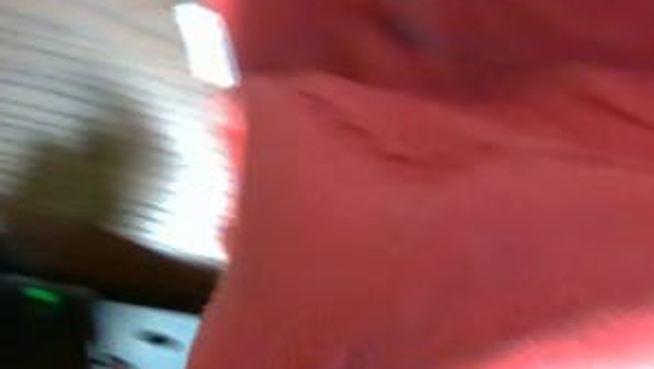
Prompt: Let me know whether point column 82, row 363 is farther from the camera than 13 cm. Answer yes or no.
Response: yes

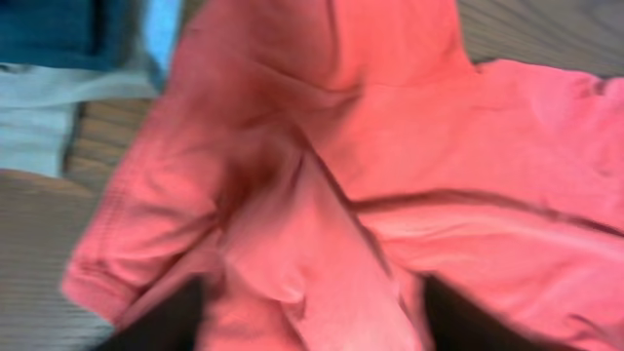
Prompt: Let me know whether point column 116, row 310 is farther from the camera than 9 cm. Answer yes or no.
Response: yes

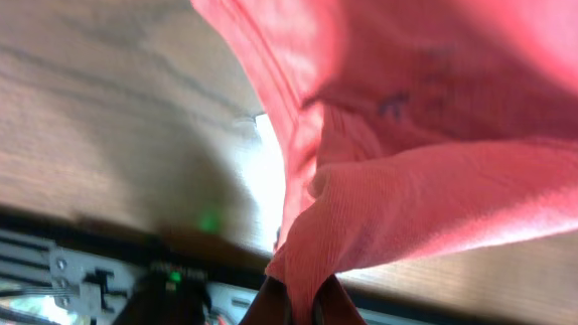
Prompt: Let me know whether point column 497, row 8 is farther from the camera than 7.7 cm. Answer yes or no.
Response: yes

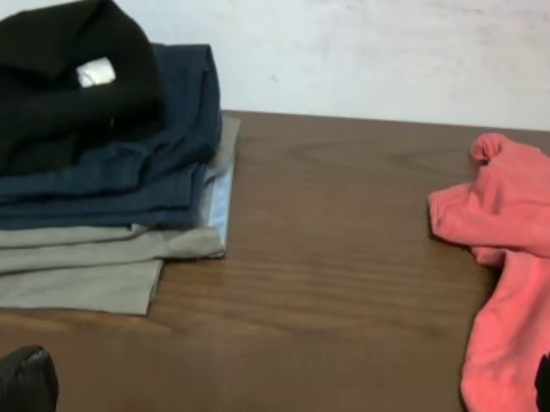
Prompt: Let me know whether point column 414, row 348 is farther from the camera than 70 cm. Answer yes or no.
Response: no

